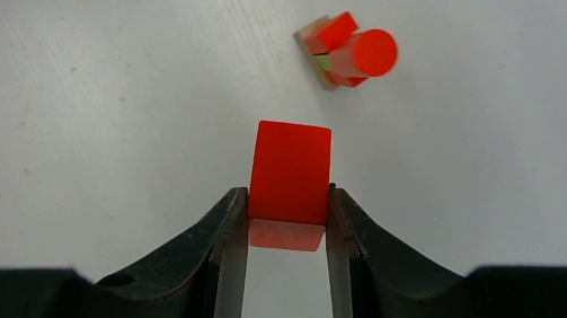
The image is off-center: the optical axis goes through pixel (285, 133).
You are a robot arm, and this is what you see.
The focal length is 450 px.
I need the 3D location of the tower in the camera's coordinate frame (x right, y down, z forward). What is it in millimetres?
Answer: (32, -42, 242)
